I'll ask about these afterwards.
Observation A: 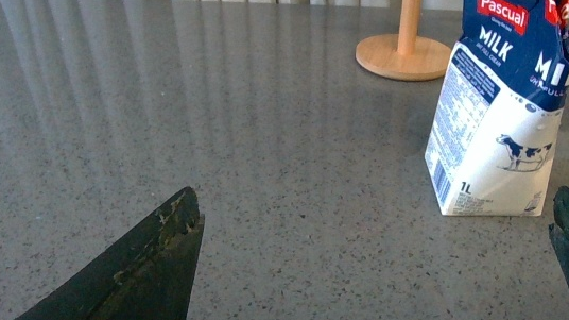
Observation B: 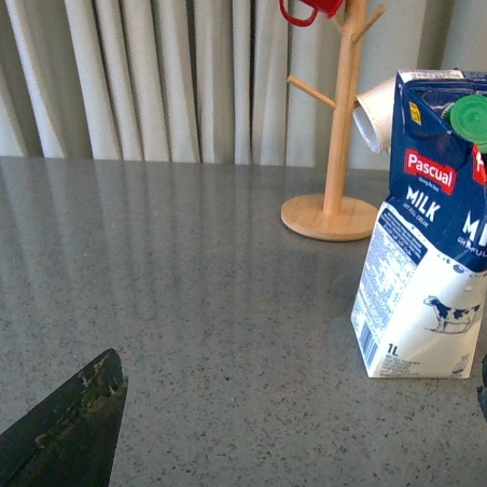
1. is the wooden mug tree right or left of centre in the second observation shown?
right
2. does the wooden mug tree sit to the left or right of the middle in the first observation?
right
